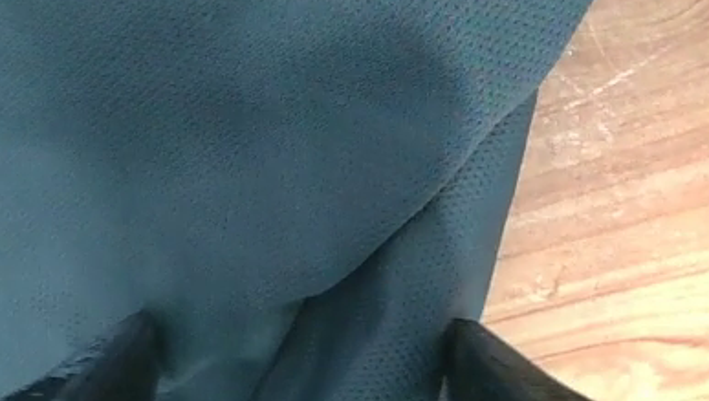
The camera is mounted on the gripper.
Question: For the spot at (127, 387) and the spot at (598, 151), whose distance to the camera is larger? Use a full sentence.
Answer: As for the spot at (127, 387) and the spot at (598, 151), the farther away is the spot at (598, 151).

Question: Length of the straight line joining the spot at (127, 387) and the spot at (129, 202)? Use a full sentence.
Answer: The estimated distance from the spot at (129, 202) to the spot at (127, 387) is 3.6cm.

Question: As seen in the photo, which lies farther from the camera: the spot at (160, 121) or the spot at (704, 264)? Use a full sentence.
Answer: As for the spot at (160, 121) and the spot at (704, 264), the farther away is the spot at (704, 264).

Question: Give the depth of the spot at (259, 372) relative to the camera. Use a full sentence.
Answer: Along the camera's viewing axis, the spot at (259, 372) is 14.3cm out.

Question: How far does the camera sit from the spot at (129, 202)? Use a full sentence.
Answer: The range from the camera to the spot at (129, 202) is 13.3cm.

Question: Tell me the distance from the viewpoint to the spot at (574, 13). Use a full sentence.
Answer: The distance from the camera to the spot at (574, 13) comes out to 12.2cm.

